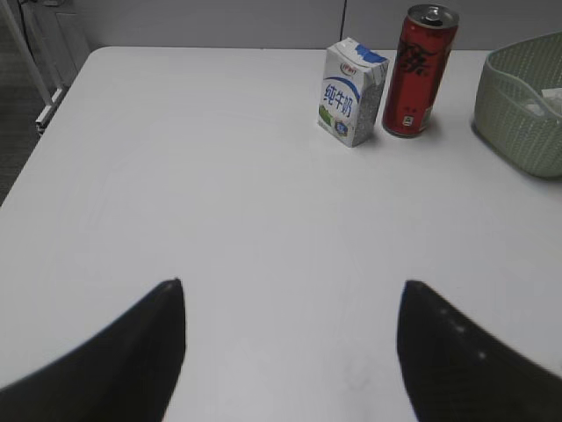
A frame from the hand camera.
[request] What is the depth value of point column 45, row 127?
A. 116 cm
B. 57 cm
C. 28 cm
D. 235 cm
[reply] B
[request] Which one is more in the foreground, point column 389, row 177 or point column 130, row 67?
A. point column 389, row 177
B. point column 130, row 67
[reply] A
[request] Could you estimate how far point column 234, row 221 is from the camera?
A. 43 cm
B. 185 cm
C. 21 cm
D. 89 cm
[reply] A
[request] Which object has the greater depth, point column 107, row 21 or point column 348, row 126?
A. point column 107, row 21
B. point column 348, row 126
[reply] A
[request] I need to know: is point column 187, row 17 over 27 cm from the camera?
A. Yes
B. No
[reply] A
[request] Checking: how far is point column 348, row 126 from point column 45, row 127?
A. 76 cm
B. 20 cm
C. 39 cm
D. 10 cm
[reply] C
